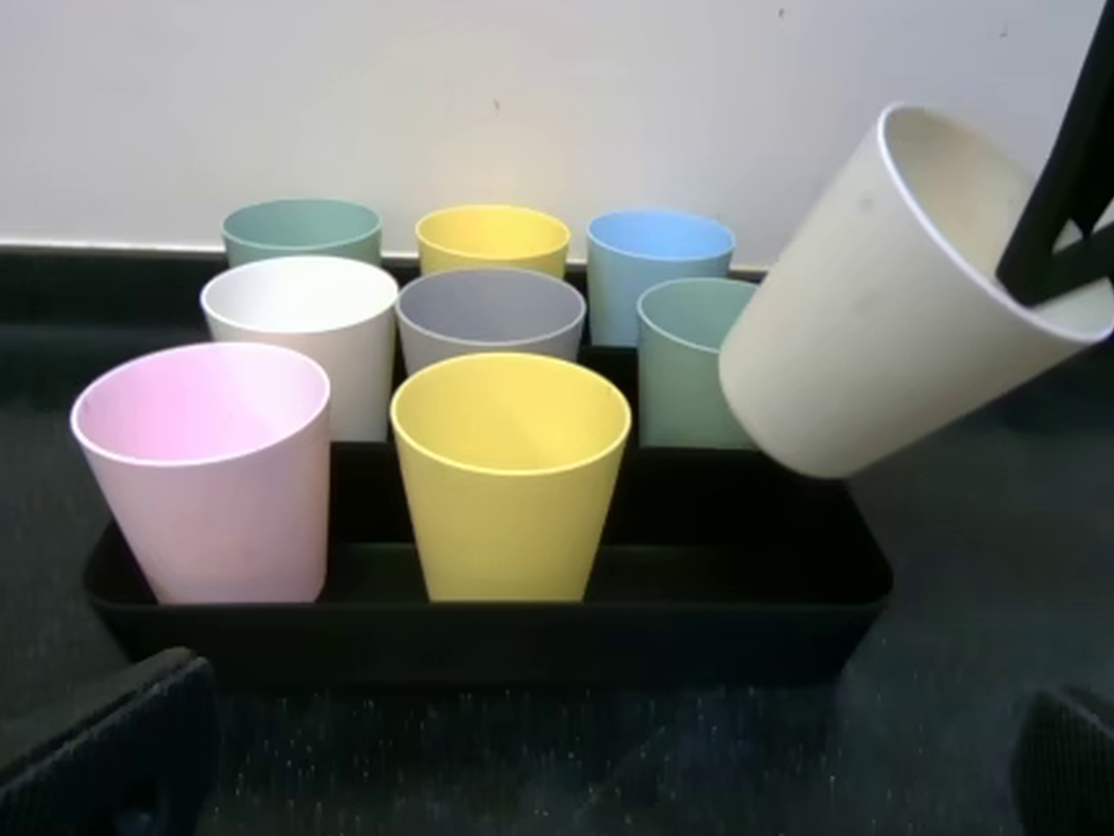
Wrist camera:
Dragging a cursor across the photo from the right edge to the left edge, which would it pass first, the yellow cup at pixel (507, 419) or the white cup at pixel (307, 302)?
The yellow cup
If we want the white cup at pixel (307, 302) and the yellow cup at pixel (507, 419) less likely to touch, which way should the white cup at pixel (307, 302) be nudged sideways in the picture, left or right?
Left
